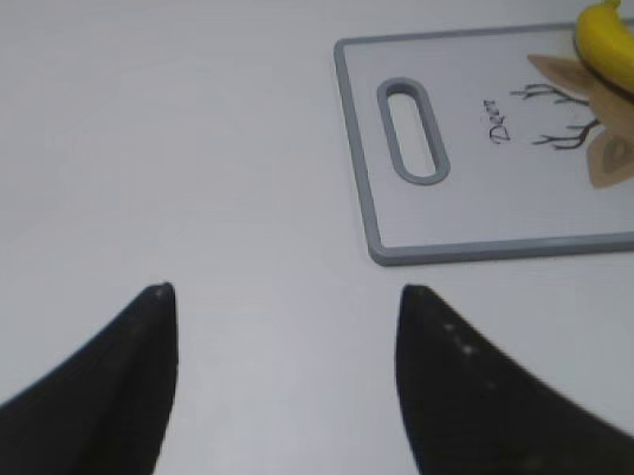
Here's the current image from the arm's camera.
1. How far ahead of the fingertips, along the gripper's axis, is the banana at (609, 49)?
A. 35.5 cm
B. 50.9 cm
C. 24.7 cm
A
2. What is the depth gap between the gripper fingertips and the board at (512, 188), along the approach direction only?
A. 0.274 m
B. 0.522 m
A
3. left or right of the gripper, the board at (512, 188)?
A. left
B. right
B
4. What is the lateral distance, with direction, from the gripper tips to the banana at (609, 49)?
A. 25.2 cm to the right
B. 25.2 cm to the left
A
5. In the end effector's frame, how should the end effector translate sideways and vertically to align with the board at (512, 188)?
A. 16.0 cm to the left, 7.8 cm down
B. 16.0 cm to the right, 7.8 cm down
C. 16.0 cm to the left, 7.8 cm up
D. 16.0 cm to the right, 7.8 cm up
B
